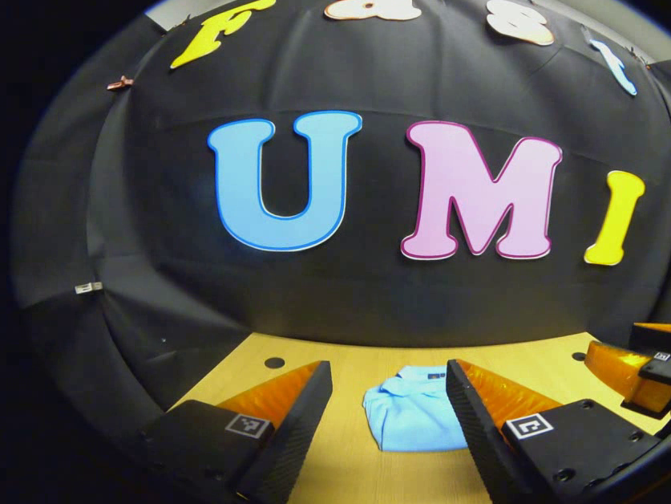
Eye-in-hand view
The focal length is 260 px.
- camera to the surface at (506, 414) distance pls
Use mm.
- 63 mm
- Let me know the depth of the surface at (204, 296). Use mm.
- 653 mm
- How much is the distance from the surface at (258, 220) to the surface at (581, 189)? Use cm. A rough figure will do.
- 73 cm
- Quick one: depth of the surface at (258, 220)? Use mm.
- 526 mm
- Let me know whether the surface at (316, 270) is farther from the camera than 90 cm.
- no
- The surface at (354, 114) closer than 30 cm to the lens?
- no
